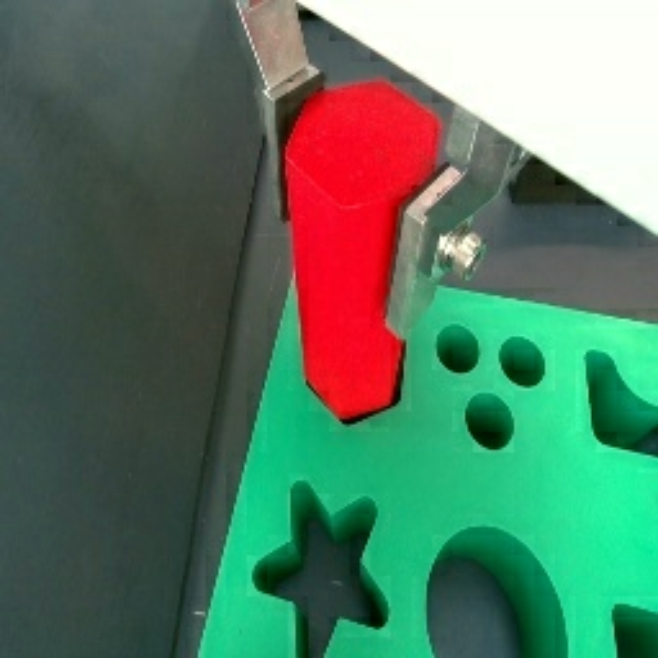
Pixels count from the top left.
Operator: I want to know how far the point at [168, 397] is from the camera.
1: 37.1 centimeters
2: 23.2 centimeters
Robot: 2: 23.2 centimeters
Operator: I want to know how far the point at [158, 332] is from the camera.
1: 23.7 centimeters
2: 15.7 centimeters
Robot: 1: 23.7 centimeters
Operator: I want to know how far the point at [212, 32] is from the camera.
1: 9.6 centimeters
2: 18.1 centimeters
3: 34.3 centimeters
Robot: 3: 34.3 centimeters
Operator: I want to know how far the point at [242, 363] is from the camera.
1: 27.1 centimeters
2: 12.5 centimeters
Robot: 1: 27.1 centimeters
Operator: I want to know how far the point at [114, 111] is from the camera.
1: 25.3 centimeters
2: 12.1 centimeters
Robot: 1: 25.3 centimeters
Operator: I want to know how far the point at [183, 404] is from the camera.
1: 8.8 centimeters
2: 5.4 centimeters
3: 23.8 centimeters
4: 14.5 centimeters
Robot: 3: 23.8 centimeters
